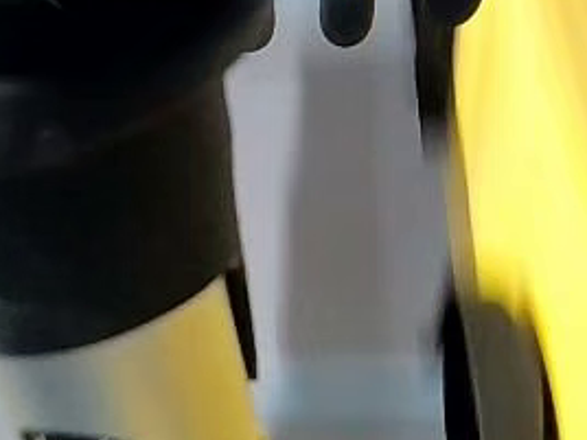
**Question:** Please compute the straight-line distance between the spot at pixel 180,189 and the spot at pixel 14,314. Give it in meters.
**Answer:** 0.026 m

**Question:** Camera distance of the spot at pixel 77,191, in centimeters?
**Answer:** 7.3 cm

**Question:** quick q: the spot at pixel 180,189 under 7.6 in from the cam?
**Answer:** yep

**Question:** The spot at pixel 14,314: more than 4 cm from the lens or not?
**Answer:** yep

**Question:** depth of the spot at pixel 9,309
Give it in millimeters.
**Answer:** 85 mm

